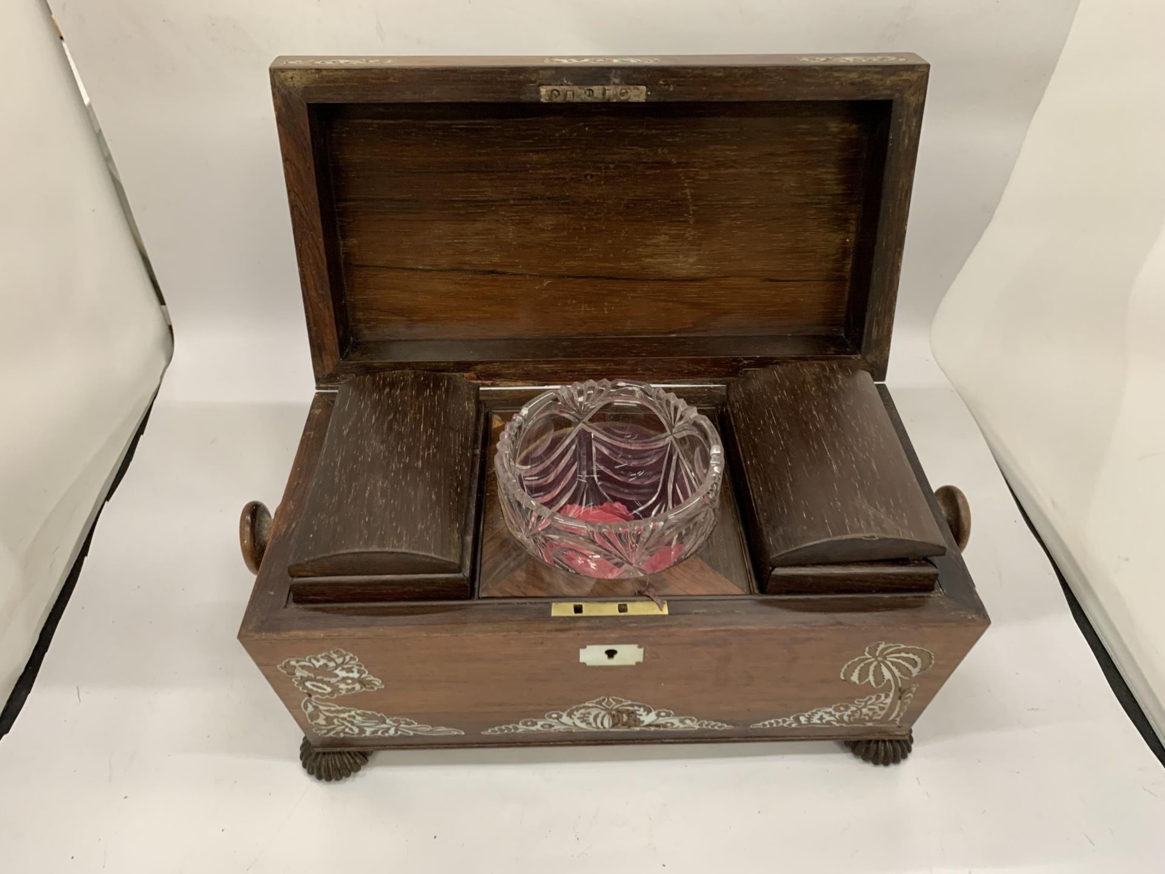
camera-to-box front panel at (611,681) distance: 25.4 inches
camera-to-open hinged lid at (597,212) distance: 28.0 inches
camera-to-curved wooden compartment lid at (393,492) distance: 24.8 inches
camera-to-cut glass bowl distance: 28.0 inches
camera-to-pixel (563,361) distance: 28.6 inches
camera-to-pixel (1060,295) distance: 32.7 inches
measured depth of pixel (133,321): 35.1 inches
distance from camera to pixel (189,683): 29.0 inches
